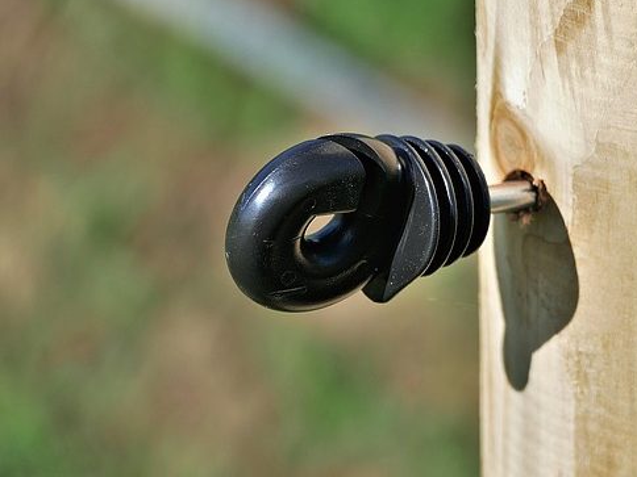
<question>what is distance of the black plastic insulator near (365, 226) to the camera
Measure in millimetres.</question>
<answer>In this image, the depth of the black plastic insulator near (365, 226) is roughly 457 millimetres.</answer>
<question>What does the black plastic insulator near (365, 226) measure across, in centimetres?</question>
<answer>The real width of the black plastic insulator near (365, 226) is roughly 3.3 centimetres.</answer>
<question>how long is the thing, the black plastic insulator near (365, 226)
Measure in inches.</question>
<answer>Measured end to end, the black plastic insulator near (365, 226) is approximately 2.1 inches.</answer>
